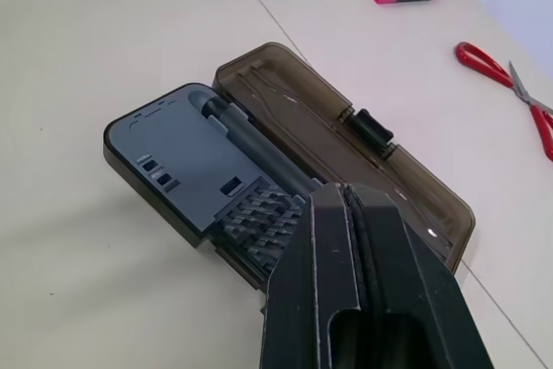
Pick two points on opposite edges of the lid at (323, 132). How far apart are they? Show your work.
True size ≈ 20.6 cm
Edge pixels: (234, 61), (465, 244)
Size in the image = √((465 − 234)² + (244 − 61)²) = 295 px
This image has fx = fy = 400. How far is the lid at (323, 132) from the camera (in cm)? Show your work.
Depth = focal length × true size / size in the image = 400 × 20.6 / 295 = 27.9 cm
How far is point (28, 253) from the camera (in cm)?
17.3
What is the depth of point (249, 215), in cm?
21.0
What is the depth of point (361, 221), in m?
0.07
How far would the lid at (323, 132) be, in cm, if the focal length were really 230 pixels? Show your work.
Depth = focal length × true size / size in the image = 230 × 20.6 / 295 = 16.1 cm
